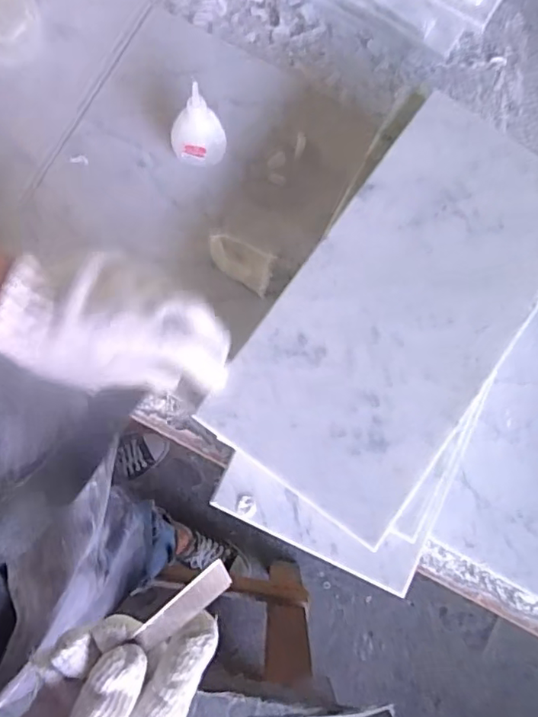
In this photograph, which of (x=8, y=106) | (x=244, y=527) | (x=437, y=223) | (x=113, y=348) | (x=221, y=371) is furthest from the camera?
(x=244, y=527)

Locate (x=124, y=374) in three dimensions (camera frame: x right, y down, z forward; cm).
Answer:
(-9.4, 1.0, 35.9)

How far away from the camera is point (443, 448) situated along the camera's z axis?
0.402 meters

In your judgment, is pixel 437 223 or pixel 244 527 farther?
pixel 244 527

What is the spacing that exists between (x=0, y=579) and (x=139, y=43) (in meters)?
0.461

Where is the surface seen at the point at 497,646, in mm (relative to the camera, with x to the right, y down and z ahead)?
(487, 620, 1263)

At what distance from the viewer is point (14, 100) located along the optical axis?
48.2 centimetres

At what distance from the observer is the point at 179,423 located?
1.561 feet

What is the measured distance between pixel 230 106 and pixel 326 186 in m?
0.115

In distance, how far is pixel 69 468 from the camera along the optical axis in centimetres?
36.2

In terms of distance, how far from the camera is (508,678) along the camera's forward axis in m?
1.247

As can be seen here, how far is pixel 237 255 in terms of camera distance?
19.05 inches

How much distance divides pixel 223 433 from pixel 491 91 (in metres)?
0.416

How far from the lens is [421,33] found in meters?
0.516

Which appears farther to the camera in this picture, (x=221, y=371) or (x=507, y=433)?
(x=507, y=433)

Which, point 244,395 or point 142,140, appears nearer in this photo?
point 244,395

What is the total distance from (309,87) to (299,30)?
2.57 inches

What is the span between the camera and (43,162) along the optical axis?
48.4 cm

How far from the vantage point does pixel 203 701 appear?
579 mm

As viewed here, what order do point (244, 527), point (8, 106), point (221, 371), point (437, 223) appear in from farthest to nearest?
point (244, 527) > point (8, 106) > point (437, 223) > point (221, 371)

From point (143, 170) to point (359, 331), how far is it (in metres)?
0.243

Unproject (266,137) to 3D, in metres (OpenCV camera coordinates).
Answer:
(-0.004, -0.195, 0.504)

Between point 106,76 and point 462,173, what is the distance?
315 millimetres
